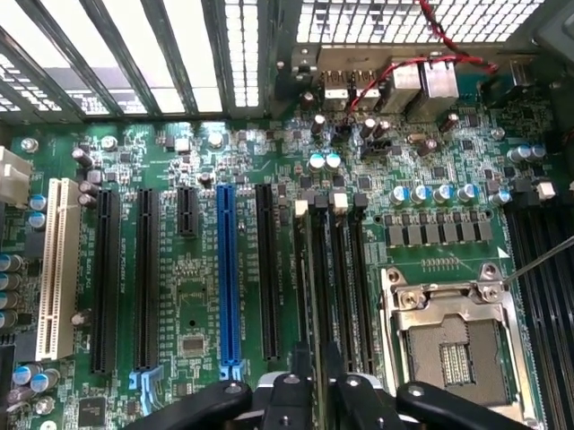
Would you say the ram at (313,287) sits under 0.4 metres away from the camera? True or false? -> true
Would you say the processor socket at (454,346) sits under 0.1 metres away from the camera? True or false? -> false
Would you say pixel (409,295) sits under 0.086 metres away from the camera? True or false? -> false
Would you say pixel (407,230) sits under 0.3 metres away from the camera? True or false? -> true
Would you say pixel (148,393) sits under 0.08 metres away from the camera? True or false? -> false
Would you say pixel (152,387) sits under 0.2 metres away from the camera? True or false? -> true
Distance from the ram at (313,287) to the processor socket at (454,346)? -> It's about 0.082 metres.
